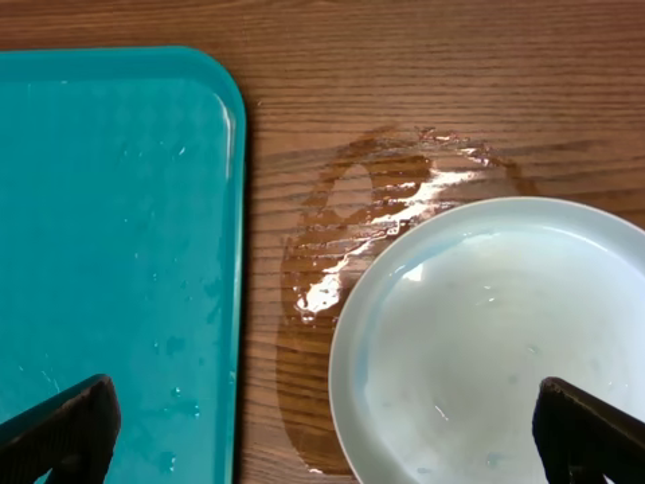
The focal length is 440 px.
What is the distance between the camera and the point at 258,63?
10.36 inches

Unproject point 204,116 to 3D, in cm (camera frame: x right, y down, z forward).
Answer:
(-7.2, -7.7, 26.6)

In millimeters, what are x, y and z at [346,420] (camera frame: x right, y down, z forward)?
(13, 95, 232)

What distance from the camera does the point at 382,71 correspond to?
9.82 inches

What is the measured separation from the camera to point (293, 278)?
25.8 centimetres

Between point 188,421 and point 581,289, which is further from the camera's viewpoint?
point 188,421

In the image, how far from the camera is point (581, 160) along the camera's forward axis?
0.23 meters

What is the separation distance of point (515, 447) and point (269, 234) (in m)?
0.18

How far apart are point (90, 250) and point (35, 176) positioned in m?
0.07

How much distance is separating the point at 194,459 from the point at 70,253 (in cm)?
15.3

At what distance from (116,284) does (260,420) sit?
12.4 centimetres

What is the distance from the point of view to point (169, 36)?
0.900 ft

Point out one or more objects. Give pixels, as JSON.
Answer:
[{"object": "water puddle", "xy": [368, 202]}]

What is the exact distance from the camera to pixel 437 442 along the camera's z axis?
235mm

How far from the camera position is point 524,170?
235 mm

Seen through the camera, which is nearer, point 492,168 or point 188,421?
point 492,168

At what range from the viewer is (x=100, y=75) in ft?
0.91
